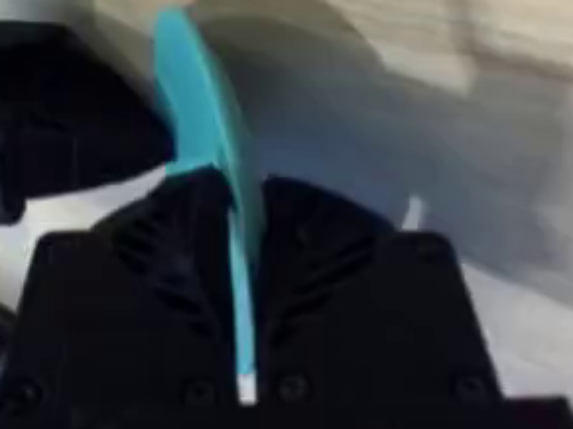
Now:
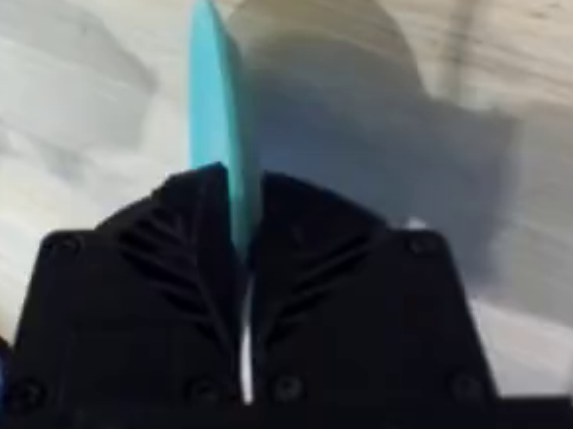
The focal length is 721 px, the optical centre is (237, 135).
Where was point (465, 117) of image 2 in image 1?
[477, 110]
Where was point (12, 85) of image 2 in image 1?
hidden
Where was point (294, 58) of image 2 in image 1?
[282, 54]
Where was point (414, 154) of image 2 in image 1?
[423, 152]
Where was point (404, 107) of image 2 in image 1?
[406, 102]
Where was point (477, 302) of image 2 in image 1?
[510, 306]
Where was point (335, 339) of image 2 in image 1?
on the gripper
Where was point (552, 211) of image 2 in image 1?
out of view
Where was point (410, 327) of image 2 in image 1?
on the gripper
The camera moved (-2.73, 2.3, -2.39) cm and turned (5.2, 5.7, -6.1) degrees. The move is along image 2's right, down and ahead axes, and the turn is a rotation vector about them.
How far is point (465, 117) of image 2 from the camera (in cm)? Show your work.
Same point in image 1: (477, 110)
Lens distortion: small
With the camera's turn undone = (477, 110) rotated by (-5.2, -5.7, 6.1) degrees = (398, 196)
Disparity in y = 196 − 117 = 79 px
Pixels from centre = 196 − 135 = 61 px
Depth = (focal length × move down − pixels from centre × move ahead) ÷ disparity = (721 × 2.3 − 61 × (-2.39)) ÷ 79 = (1658.3 − (-145.79)) ÷ 79 = 1804.09 ÷ 79 = 22.8 cm
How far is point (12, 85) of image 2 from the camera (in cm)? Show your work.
Same point in image 1: hidden, so can't triangulate
Estimated depth ≈ 35.3 cm
